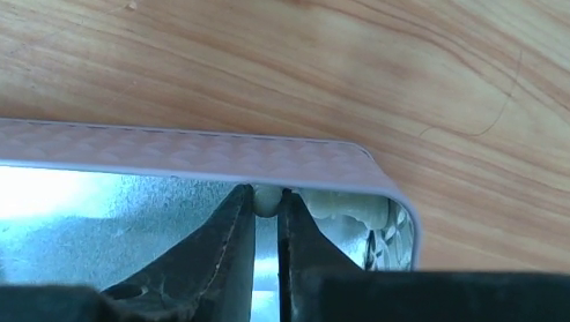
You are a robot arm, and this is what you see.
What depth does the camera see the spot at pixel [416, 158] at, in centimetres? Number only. 17.3
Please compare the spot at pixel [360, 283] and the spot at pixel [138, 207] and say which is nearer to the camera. spot at pixel [360, 283]
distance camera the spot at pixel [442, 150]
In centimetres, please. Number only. 17.3
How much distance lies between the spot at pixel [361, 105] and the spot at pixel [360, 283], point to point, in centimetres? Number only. 13.6
